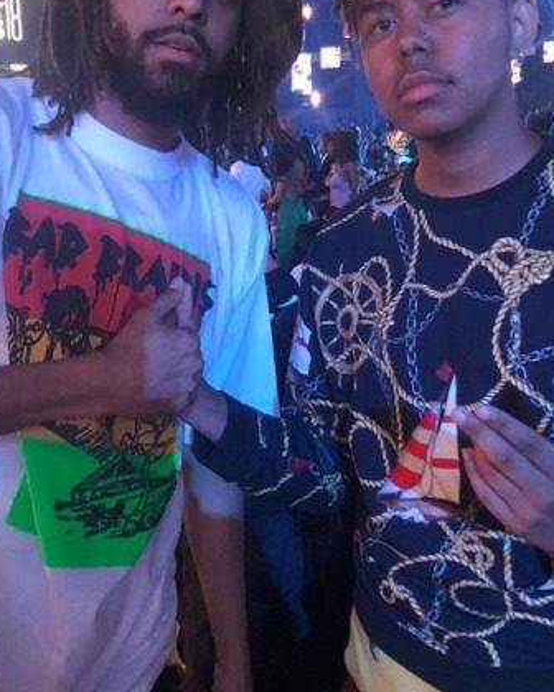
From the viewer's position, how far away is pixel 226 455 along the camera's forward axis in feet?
4.26

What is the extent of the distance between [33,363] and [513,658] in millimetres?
942

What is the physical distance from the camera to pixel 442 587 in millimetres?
1286

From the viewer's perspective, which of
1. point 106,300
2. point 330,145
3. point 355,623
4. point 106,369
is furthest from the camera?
point 330,145

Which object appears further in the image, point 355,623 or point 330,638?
point 330,638

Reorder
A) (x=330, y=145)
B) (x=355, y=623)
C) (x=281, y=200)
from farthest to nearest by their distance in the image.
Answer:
(x=330, y=145) > (x=281, y=200) > (x=355, y=623)

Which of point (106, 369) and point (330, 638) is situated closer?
point (106, 369)

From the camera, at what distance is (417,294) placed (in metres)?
1.32

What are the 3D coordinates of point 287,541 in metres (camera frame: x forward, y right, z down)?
(2.07, 0.03, 0.56)

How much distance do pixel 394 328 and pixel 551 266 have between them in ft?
0.98

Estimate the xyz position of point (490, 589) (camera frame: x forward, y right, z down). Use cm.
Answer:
(124, 37, 42)

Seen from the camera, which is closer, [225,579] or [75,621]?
[75,621]

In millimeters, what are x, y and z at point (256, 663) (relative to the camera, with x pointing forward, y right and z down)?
(2186, -62, 954)

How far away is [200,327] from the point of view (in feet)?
4.70

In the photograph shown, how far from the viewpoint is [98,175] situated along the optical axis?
1299 millimetres

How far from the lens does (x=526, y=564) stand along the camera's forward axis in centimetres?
122

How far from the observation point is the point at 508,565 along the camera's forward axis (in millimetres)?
1226

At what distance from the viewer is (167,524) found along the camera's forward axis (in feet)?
4.75

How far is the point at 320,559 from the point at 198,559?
0.78 metres

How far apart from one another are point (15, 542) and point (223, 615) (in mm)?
537

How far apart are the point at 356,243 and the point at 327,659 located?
4.81 ft

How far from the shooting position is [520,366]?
1202 mm

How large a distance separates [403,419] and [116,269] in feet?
1.95
